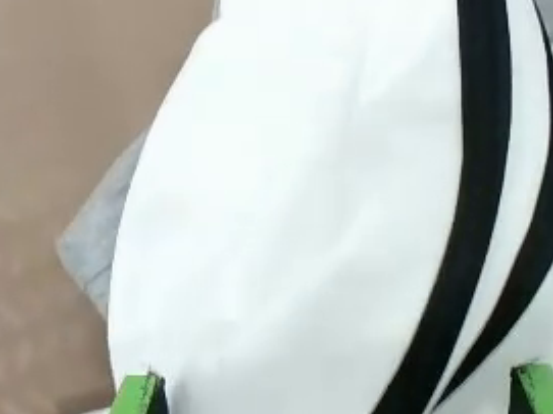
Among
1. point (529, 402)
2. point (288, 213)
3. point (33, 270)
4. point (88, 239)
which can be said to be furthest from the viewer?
point (33, 270)

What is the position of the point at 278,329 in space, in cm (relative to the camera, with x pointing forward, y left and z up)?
(14.3, 0.0, -2.4)

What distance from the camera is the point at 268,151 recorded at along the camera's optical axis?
0.497ft

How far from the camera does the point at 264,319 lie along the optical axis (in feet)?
0.473

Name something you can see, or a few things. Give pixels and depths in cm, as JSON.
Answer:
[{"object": "white garment", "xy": [343, 282], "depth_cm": 13.9}]

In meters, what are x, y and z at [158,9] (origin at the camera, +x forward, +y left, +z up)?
(0.255, 0.043, 0.070)

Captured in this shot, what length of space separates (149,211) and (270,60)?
45mm

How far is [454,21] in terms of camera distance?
0.455ft

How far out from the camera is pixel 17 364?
27.5cm

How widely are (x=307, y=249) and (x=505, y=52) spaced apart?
2.16 inches

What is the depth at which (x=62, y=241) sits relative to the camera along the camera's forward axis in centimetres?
25.9

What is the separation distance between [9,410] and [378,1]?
223mm

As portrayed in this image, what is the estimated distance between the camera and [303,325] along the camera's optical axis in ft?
0.464

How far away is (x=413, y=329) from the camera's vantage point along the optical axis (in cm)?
13.6

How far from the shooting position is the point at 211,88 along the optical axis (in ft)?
0.544

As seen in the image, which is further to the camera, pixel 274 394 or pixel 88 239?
pixel 88 239

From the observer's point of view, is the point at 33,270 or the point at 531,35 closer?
the point at 531,35

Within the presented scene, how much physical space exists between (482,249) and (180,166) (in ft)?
0.231
